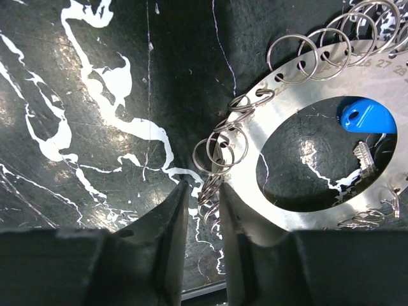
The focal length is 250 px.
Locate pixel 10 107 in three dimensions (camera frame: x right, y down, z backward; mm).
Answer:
(-90, -22, -114)

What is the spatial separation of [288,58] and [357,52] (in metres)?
0.034

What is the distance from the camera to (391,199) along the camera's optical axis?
0.184m

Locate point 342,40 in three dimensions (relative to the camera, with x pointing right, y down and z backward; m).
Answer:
(0.065, -0.054, -0.117)

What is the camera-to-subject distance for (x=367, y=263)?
1.23 inches

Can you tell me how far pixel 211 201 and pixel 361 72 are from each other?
0.372ft

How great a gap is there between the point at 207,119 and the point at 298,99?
0.049m

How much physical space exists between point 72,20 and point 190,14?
0.047 m

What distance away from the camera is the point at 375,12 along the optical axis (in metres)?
0.112

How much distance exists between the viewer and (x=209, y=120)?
0.435 feet

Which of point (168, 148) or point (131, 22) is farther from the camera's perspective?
point (168, 148)

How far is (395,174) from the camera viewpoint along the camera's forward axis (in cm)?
17.0

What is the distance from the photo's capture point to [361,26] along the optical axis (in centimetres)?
11.5

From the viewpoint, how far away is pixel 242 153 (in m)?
0.146

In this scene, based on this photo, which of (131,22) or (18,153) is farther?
(18,153)

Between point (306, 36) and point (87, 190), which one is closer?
point (306, 36)

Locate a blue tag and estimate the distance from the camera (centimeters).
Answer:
(366, 116), 14.2 centimeters

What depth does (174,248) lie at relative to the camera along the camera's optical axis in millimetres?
86
